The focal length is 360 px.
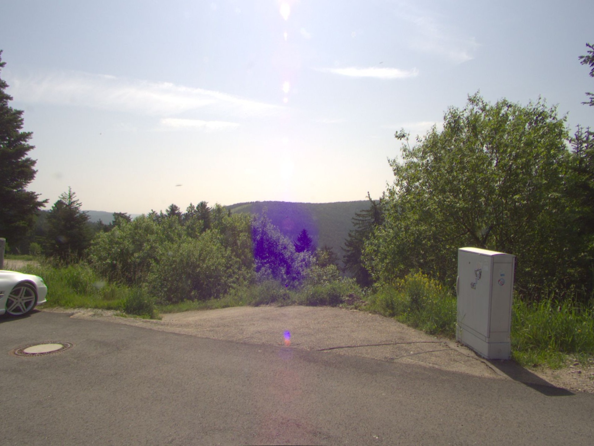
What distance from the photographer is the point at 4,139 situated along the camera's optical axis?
1798 centimetres

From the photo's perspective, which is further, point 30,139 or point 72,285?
point 30,139

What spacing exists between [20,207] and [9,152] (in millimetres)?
2626

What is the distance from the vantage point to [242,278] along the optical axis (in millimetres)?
15901

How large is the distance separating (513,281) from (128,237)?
24806 millimetres

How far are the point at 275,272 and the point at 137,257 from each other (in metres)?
9.01

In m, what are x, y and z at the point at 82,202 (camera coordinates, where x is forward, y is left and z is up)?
(28.93, 17.39, 1.65)

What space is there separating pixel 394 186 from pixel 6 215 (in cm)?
1736

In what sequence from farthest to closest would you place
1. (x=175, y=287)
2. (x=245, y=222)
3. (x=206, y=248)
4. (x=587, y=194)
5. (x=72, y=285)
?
(x=245, y=222) > (x=206, y=248) > (x=175, y=287) > (x=587, y=194) > (x=72, y=285)

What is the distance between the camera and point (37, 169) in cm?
1813

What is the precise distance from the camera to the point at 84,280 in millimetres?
9231

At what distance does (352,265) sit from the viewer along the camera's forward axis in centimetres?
5639

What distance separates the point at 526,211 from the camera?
9220mm

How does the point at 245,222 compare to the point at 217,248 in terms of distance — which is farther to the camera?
the point at 245,222

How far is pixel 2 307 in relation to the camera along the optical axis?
253 inches

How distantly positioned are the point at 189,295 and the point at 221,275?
5.08 ft

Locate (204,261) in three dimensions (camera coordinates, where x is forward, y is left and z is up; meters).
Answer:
(17.12, 4.41, -1.75)

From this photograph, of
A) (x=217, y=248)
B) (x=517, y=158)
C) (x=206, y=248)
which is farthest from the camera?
(x=206, y=248)

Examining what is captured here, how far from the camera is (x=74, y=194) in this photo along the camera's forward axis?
28496 millimetres

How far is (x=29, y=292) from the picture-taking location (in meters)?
7.01

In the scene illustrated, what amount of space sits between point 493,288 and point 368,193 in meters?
57.5

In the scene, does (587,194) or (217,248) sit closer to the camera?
(587,194)

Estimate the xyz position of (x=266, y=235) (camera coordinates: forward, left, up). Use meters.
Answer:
(19.82, 1.67, -0.67)
